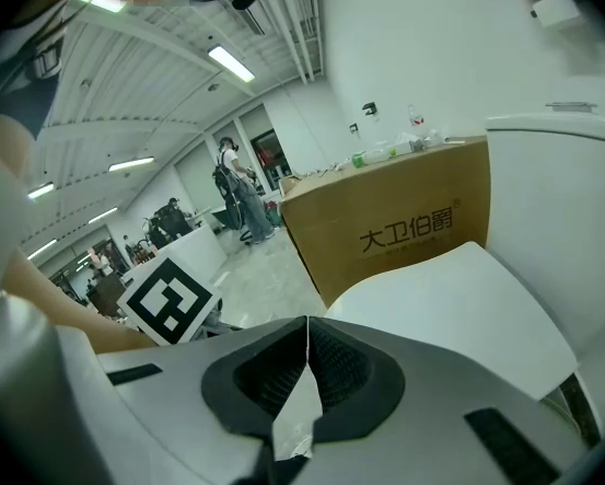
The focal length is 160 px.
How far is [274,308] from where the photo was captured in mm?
1055

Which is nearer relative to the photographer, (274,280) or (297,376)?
(297,376)

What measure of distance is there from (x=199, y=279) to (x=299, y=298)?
99.3 centimetres

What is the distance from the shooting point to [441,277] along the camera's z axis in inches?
11.15

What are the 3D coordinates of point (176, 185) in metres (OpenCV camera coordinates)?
(-3.731, -1.653, 4.080)

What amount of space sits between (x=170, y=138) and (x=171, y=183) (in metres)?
1.47

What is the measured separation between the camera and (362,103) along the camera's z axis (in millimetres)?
1517

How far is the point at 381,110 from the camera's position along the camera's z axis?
1.15m

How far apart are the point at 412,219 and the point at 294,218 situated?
1.285 ft

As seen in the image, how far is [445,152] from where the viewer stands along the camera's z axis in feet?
1.17

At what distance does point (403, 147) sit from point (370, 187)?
331 mm

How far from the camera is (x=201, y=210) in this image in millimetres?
4434

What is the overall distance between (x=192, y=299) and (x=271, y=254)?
1.74 metres

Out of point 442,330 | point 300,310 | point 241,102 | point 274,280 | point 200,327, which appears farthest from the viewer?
point 241,102

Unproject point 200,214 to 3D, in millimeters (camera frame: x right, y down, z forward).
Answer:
(-2764, -758, 4066)

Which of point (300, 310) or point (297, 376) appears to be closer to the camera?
point (297, 376)

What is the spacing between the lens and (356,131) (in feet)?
7.75

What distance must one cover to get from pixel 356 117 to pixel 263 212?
1989 mm

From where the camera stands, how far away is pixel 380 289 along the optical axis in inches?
13.95

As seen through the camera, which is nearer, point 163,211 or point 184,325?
point 184,325

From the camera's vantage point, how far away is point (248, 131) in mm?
3557

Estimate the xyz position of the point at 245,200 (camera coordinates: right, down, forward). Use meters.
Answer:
(-0.733, -0.531, 2.028)

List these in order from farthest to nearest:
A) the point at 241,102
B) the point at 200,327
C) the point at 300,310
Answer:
the point at 241,102, the point at 300,310, the point at 200,327
